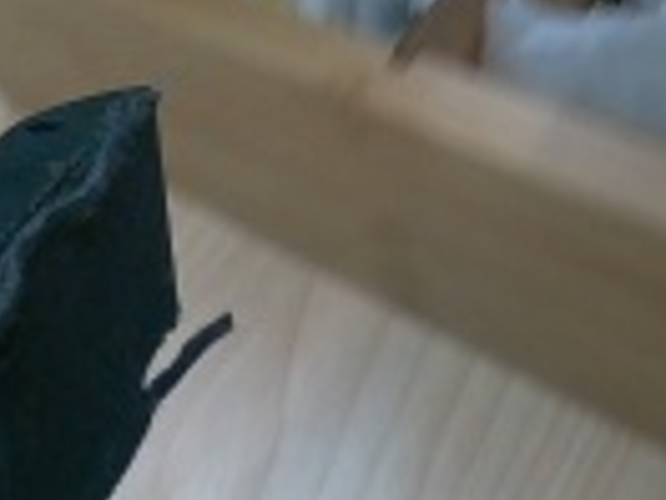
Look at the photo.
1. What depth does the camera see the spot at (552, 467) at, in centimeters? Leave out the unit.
20.7
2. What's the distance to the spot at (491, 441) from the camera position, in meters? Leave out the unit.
0.213
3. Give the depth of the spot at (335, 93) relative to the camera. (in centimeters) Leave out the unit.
17.8
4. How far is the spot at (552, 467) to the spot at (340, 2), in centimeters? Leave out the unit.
9.7
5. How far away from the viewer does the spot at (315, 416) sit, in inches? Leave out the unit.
9.0
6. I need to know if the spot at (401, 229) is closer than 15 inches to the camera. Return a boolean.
True
